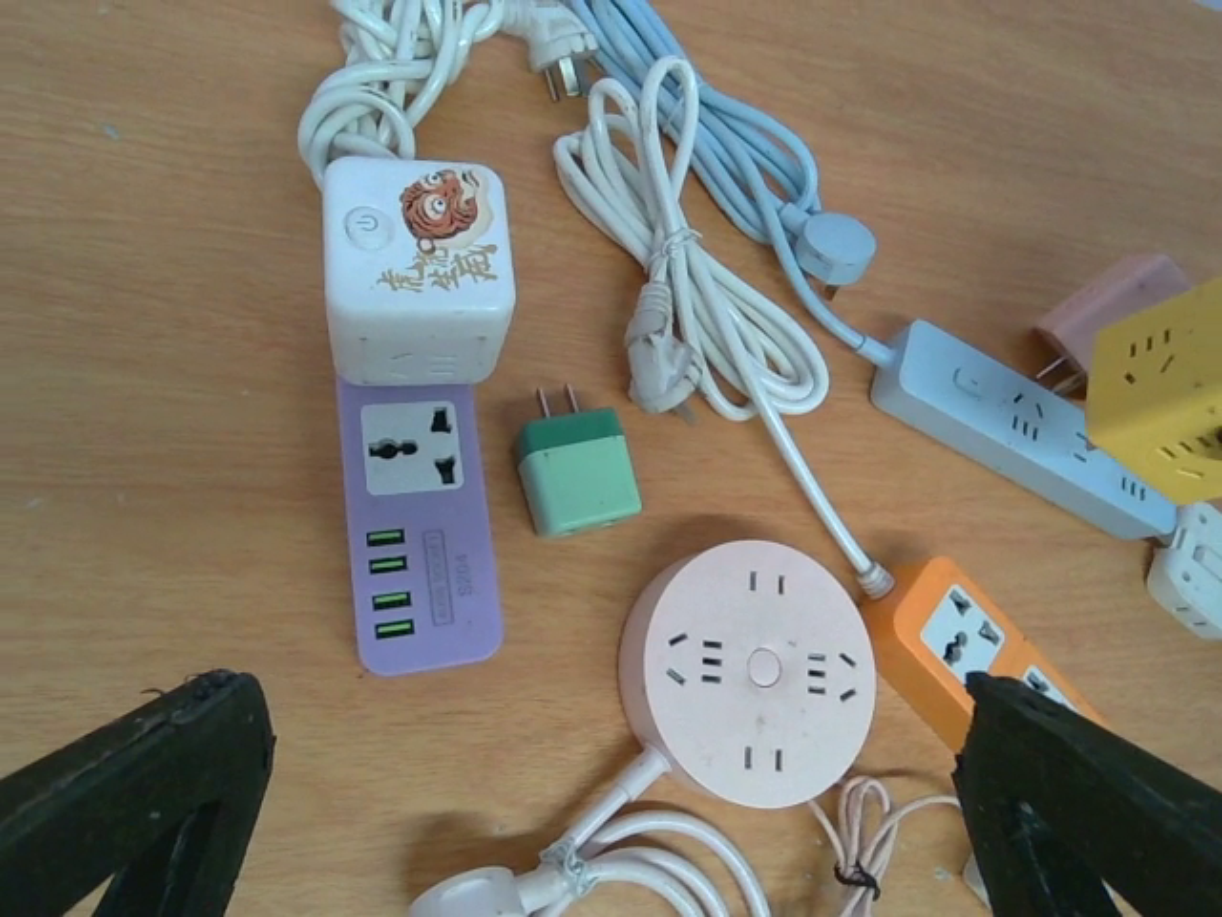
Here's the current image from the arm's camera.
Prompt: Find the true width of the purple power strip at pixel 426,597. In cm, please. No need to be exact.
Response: 5

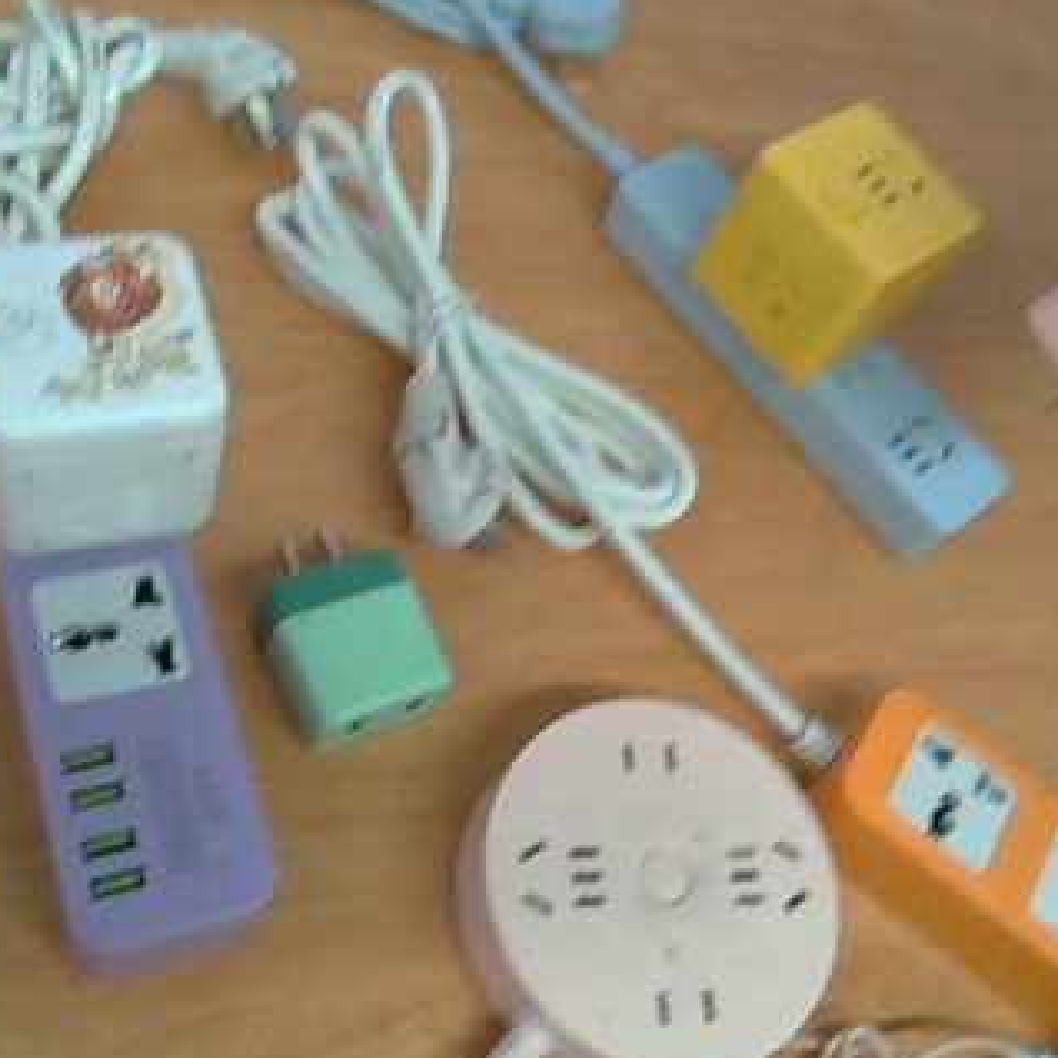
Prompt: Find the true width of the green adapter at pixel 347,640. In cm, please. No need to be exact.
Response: 4

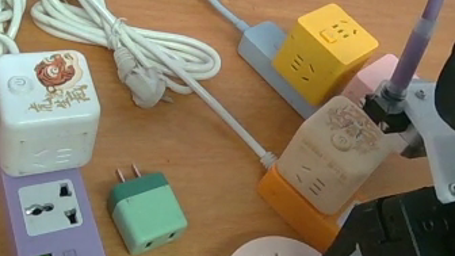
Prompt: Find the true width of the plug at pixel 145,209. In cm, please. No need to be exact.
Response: 4

